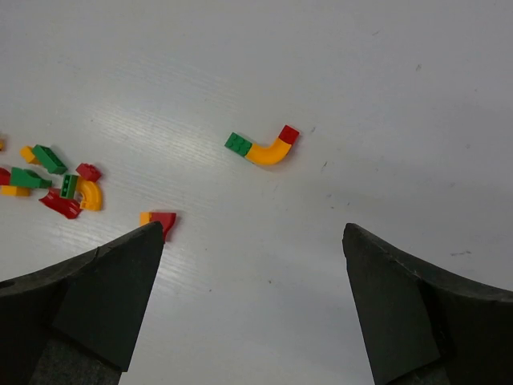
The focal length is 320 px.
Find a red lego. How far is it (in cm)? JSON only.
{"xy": [88, 172], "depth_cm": 30.5}
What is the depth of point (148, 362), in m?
0.304
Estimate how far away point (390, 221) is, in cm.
29.7
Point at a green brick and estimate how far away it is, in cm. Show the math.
Position in the image: (45, 156)
Edge pixels: (36, 145), (61, 173)
Apparent size = √((61 − 36)² + (173 − 145)²) = 38 px
Actual size ≈ 3.6 cm
Distance from the camera = focal length × actual size ÷ apparent size = 320 × 3.6 ÷ 38 = 30.3 cm
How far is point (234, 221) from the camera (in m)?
0.306
